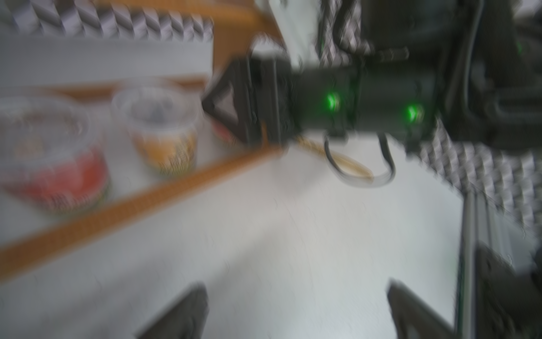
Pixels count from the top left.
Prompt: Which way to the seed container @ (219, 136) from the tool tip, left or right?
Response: The seed container @ (219, 136)? left.

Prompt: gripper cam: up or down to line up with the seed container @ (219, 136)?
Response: In the picture, up.

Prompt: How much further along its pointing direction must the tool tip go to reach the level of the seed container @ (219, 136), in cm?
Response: Around 20.2 cm to go.

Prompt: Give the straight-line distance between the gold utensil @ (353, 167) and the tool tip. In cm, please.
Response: About 31.0 cm.

